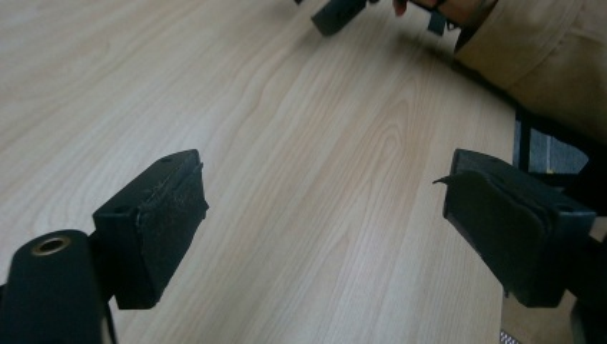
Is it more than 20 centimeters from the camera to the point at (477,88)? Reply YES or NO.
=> YES.
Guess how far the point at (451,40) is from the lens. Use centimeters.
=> Its depth is about 38.2 centimeters.
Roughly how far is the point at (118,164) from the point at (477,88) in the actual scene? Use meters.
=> About 0.355 meters apart.
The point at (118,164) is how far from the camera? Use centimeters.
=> The depth is 19.9 centimeters.
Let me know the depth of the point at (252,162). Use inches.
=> 8.8 inches from the camera.
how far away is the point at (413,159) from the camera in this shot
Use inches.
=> It's about 10.4 inches away.
